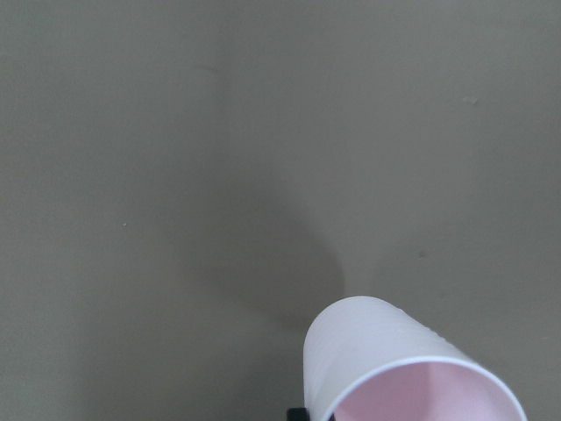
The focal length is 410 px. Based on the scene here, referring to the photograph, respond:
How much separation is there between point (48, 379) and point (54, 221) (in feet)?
0.331

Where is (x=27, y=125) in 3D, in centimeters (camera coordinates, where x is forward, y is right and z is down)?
(26.1, -16.2, -5.6)

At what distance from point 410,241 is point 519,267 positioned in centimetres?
7.3

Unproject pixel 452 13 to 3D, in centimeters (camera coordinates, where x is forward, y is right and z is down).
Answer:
(26.1, 11.0, -12.8)

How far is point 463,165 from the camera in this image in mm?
268

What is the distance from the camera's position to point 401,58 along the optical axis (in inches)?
10.29

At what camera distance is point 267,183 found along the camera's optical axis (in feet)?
0.878

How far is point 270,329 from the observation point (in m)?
0.266

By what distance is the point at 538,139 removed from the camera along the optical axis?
0.266 m

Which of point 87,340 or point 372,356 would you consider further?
point 87,340

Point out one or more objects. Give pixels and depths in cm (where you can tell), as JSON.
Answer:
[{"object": "brown table", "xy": [174, 175], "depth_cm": 26.7}, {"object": "cup", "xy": [395, 363]}]

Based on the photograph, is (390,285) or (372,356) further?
(390,285)

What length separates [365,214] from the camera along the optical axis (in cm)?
26.9

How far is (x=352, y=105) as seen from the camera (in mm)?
265

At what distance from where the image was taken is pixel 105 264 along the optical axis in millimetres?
265

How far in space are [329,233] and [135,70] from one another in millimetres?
164

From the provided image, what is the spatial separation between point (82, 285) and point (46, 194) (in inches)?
2.51
